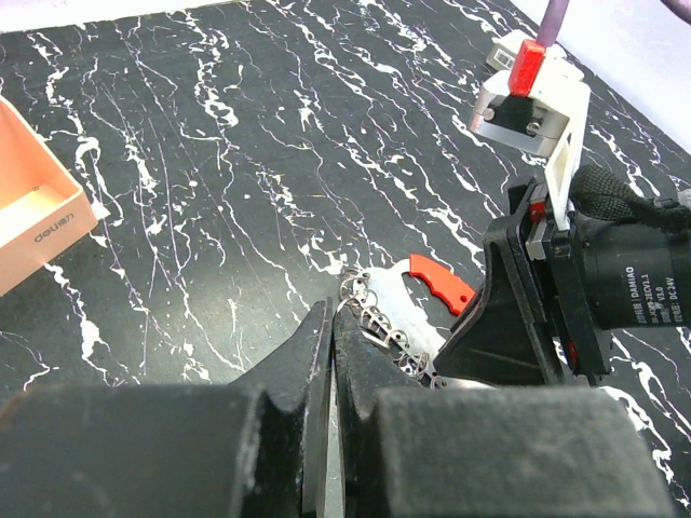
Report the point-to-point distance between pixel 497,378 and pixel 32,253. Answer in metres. 0.321
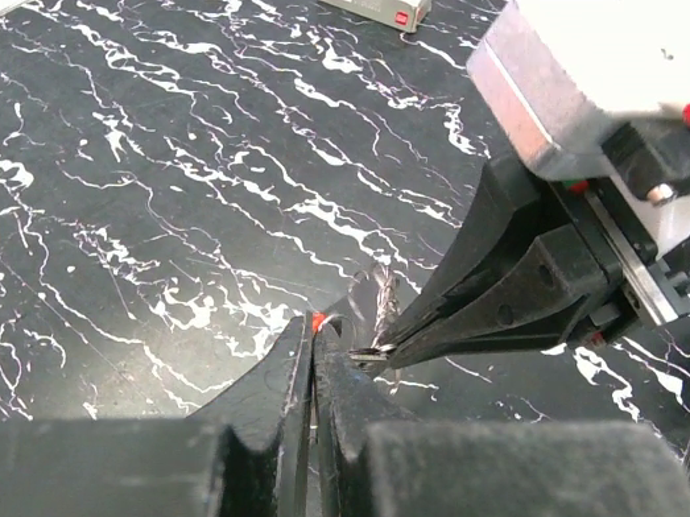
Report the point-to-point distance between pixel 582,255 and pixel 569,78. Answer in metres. 0.063
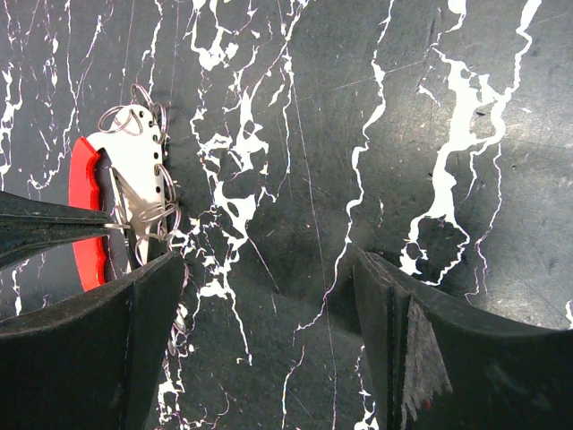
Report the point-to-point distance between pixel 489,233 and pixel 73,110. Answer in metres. 0.258
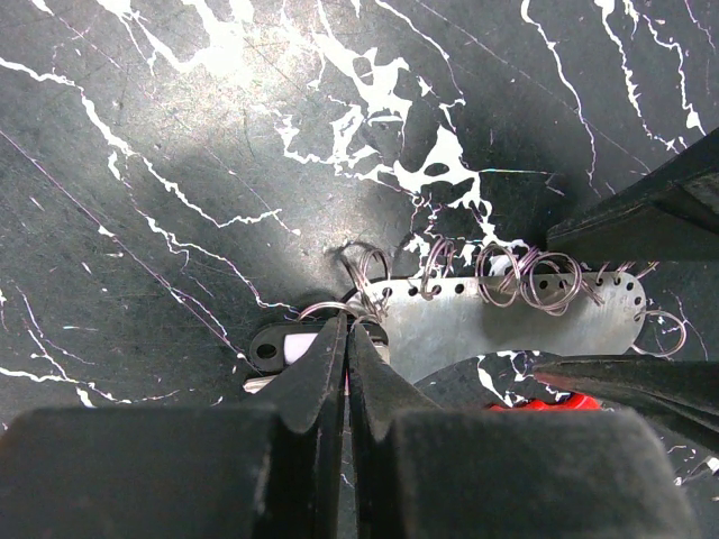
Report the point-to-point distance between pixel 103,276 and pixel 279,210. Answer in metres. 0.058
